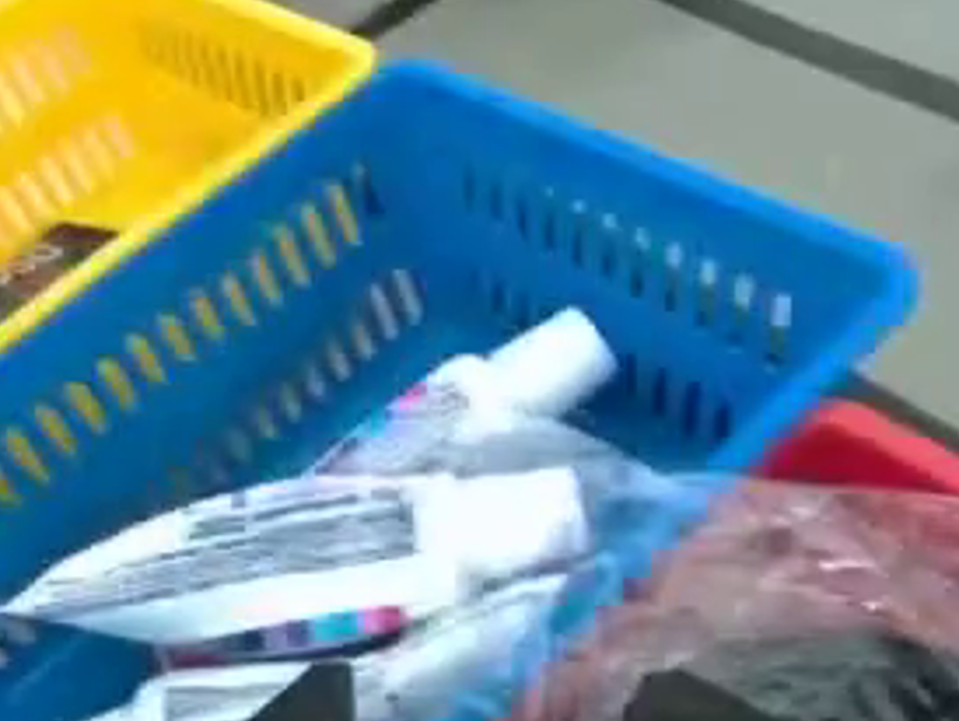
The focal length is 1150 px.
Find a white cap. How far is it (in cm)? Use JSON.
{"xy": [554, 365], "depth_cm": 19.3}
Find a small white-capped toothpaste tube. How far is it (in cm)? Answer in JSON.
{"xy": [274, 554], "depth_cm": 17.3}
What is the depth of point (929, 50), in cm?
149.2
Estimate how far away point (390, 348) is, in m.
0.233
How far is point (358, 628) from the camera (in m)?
0.164
